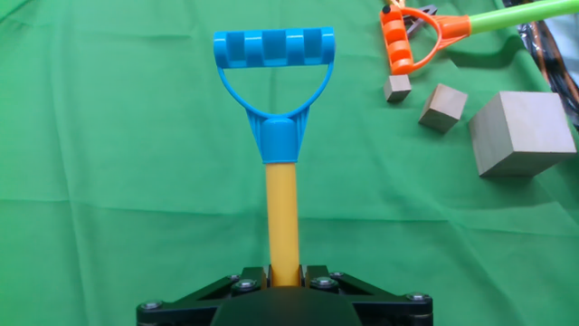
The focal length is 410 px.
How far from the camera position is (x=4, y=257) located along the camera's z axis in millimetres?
326

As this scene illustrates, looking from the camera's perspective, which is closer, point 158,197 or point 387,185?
point 158,197

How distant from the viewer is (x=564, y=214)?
0.392 meters

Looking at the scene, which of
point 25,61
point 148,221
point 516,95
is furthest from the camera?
point 25,61

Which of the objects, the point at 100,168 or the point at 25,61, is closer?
the point at 100,168

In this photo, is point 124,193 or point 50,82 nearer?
point 124,193

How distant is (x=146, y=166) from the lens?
36.9 cm

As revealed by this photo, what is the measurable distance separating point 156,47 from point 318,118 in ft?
0.596

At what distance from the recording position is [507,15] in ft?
1.373

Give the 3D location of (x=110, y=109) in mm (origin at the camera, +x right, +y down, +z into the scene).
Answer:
(-171, -48, 388)

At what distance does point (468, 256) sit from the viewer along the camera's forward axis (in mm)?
367

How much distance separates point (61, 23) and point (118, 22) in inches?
2.19

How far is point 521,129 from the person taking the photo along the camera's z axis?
1.175 feet

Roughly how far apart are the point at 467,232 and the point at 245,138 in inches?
8.80

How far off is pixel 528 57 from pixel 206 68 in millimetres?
342

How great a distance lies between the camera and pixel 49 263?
12.91 inches

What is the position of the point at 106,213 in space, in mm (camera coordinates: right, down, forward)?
(-158, 46, 349)

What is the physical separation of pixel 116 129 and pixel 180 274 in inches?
5.83

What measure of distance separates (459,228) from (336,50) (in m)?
0.221

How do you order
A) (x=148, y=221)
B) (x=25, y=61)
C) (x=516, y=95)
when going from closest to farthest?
(x=148, y=221) → (x=516, y=95) → (x=25, y=61)

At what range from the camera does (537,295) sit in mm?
359

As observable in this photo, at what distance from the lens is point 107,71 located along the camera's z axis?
0.404m

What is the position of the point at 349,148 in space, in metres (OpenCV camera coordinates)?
(0.056, -0.010, 0.399)
